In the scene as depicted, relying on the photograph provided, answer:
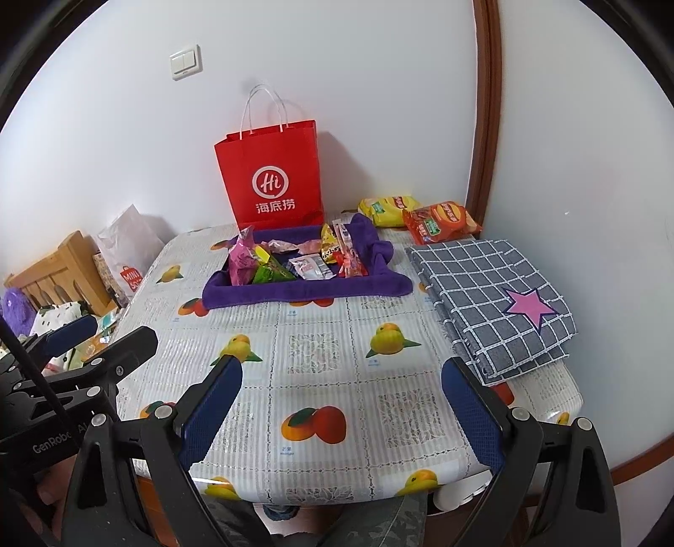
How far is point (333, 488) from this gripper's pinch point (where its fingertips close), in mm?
218

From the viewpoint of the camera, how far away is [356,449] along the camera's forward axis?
26.5 cm

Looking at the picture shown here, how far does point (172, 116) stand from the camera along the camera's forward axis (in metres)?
0.467

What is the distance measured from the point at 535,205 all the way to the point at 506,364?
1.390 ft

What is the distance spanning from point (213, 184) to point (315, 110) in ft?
1.145

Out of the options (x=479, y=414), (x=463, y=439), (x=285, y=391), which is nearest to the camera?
(x=479, y=414)

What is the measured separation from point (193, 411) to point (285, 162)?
0.546 metres

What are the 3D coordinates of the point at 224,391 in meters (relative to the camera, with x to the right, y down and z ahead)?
(-0.048, 0.043, 0.091)

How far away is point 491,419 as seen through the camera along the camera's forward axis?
66 mm

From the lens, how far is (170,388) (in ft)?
1.060

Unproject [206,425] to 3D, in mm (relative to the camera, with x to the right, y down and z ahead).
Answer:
(-49, 50, 74)

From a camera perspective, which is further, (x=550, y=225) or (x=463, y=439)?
(x=550, y=225)

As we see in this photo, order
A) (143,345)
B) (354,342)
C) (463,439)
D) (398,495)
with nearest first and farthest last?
1. (143,345)
2. (398,495)
3. (463,439)
4. (354,342)

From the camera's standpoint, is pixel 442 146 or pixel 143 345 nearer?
pixel 143 345

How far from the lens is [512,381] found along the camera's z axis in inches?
11.96

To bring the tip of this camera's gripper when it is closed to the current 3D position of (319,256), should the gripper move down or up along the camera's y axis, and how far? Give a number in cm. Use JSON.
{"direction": "up", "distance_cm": 9.9}

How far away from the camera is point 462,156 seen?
0.642 m

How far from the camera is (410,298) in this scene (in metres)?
0.454

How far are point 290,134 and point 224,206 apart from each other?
0.335 meters

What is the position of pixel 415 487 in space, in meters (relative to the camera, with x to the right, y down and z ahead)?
(0.086, 0.236, 0.228)

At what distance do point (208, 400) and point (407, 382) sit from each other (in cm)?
30.1

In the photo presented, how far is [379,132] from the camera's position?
590mm

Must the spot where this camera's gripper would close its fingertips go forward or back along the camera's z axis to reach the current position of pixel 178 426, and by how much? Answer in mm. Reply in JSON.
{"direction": "back", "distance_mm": 68}

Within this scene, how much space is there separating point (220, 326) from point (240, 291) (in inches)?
2.91

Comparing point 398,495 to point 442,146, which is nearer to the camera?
point 398,495

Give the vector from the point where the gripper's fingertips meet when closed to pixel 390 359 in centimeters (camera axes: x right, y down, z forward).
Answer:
(6.8, 6.8, 23.2)

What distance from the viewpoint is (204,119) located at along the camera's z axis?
1.636ft
